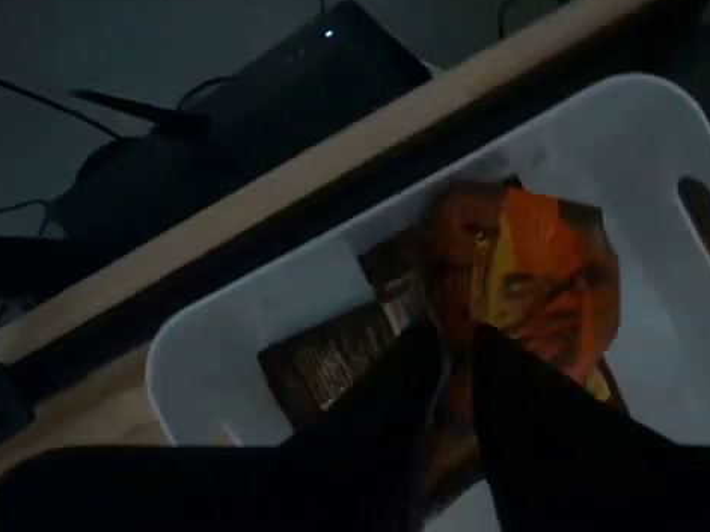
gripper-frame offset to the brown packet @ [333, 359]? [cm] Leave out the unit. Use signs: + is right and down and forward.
(-4.0, 5.3, 8.5)
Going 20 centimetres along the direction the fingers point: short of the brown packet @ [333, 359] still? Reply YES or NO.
NO
